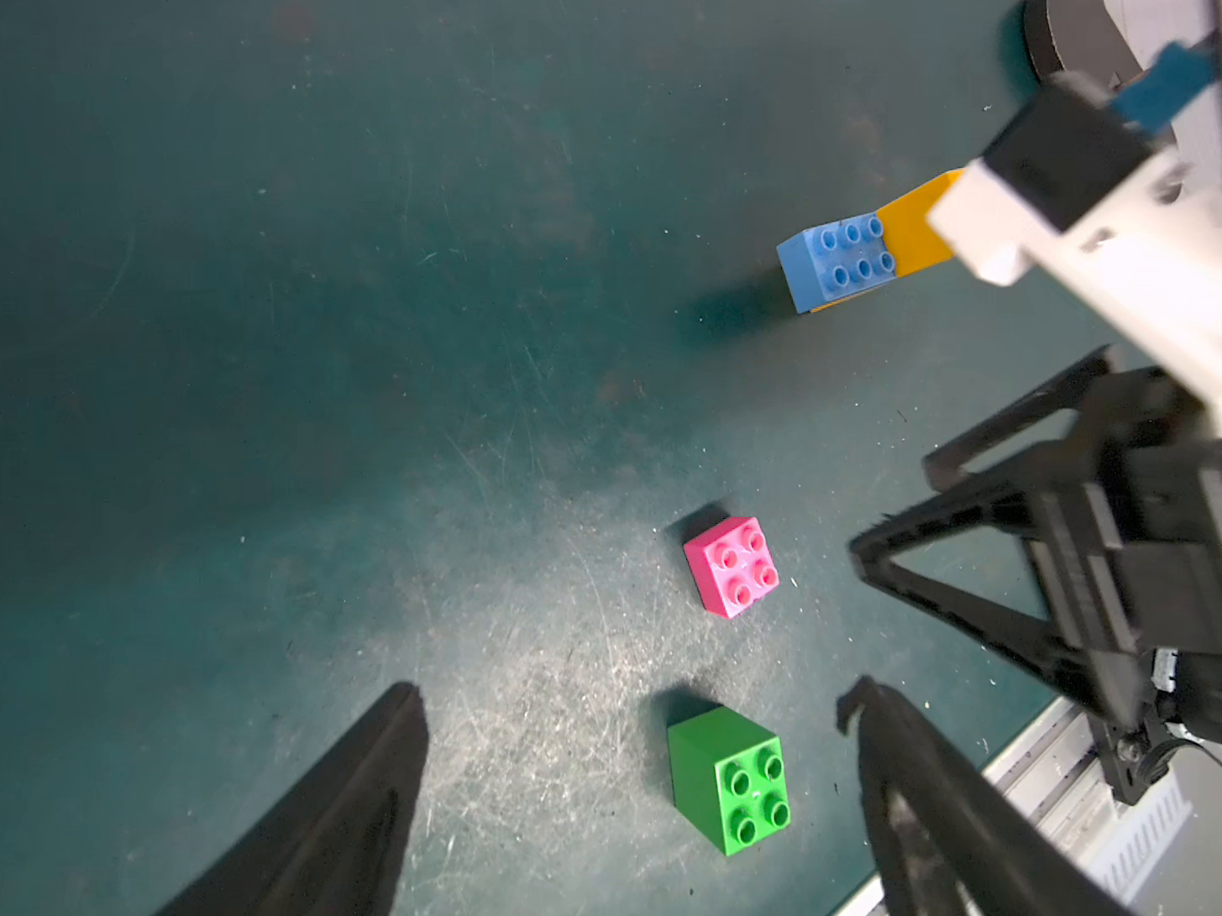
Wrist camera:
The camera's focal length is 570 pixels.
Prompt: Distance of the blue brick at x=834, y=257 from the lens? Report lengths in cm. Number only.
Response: 25.0

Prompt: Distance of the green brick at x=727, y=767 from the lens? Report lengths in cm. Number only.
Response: 21.3

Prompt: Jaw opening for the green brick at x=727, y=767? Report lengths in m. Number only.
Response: 0.046

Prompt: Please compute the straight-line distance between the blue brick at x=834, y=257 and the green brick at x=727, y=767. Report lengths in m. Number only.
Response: 0.200

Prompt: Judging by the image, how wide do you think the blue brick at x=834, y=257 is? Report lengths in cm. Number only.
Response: 3.2

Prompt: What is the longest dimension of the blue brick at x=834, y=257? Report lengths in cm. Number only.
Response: 4.8

